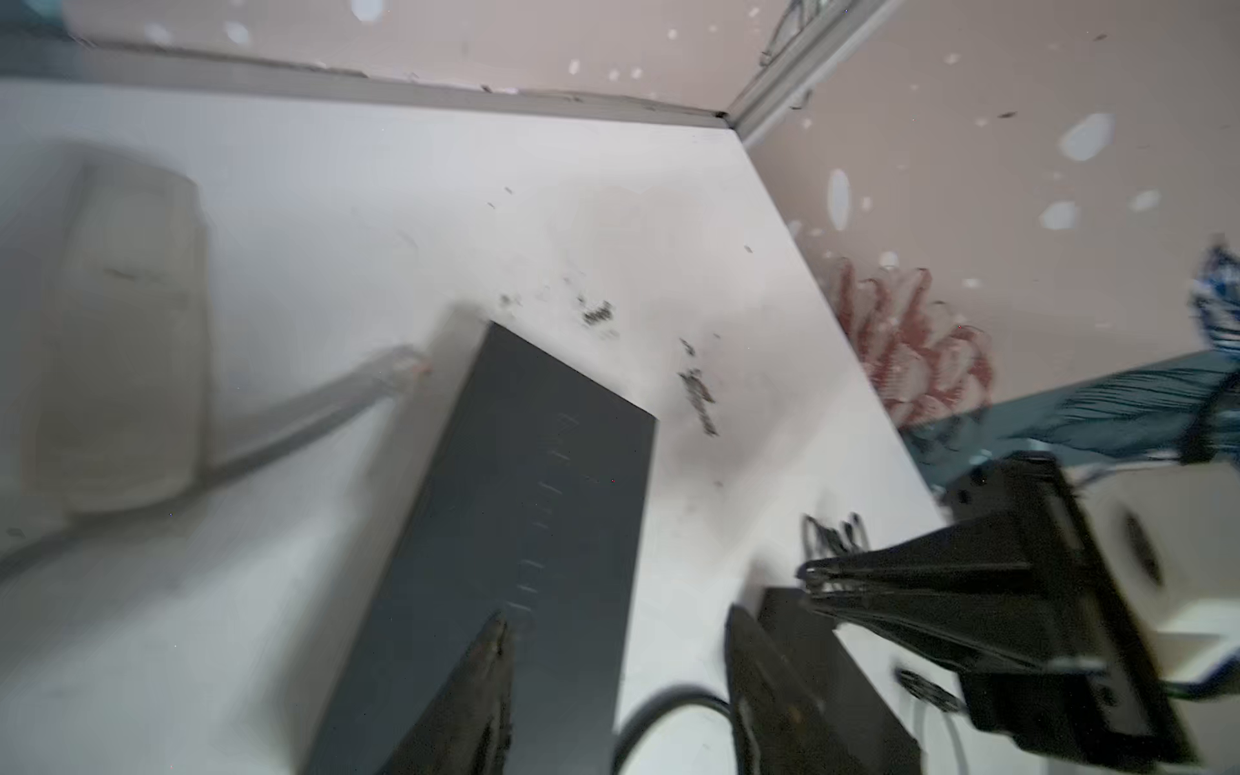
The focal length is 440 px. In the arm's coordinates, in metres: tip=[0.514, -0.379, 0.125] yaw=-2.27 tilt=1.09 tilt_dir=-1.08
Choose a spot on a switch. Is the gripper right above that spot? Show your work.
Switch: pixel (537, 502)
Where the gripper would land: (453, 634)
Gap right in the image ≈ 0.018 m
Gap up in the image ≈ 0.045 m
Image right, in the arm's axes = (cos(yaw), sin(yaw)) = (cos(-2.27), sin(-2.27)) = (-0.644, -0.765)
Image up, in the arm's axes = (-sin(yaw), cos(yaw)) = (0.765, -0.644)
Move = gap right * image right + gap up * image up = 0.018 * (-0.644, -0.765) + 0.045 * (0.765, -0.644) = (0.023, -0.043) m
Goal = tip + move = (0.514, -0.379) + (0.023, -0.043) = (0.537, -0.422) m
Distance to move = sqrt(0.023^2 + (-0.043)^2) = 0.049 m
Lined up (within 0.02 m)? 0.049 >= 0.02, so no
